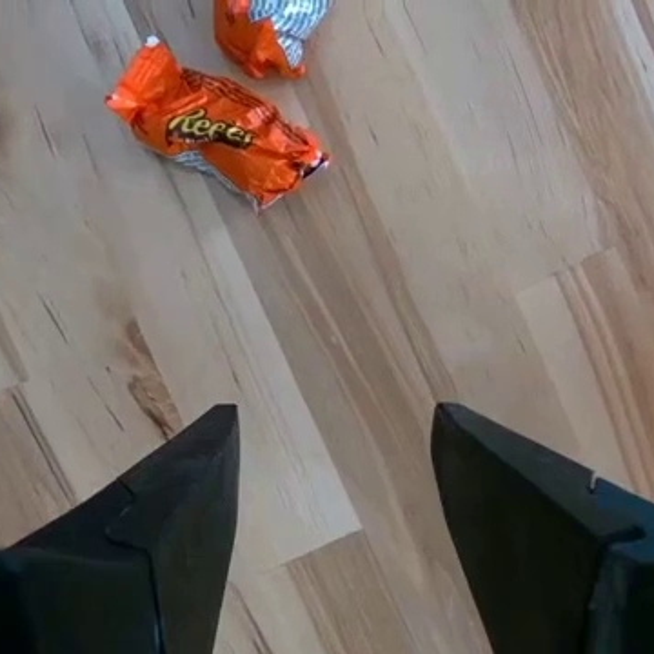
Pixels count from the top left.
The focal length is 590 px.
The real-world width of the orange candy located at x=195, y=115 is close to 3 centimeters.
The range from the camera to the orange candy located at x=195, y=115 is 20 centimeters.
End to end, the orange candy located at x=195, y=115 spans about 7 centimeters.
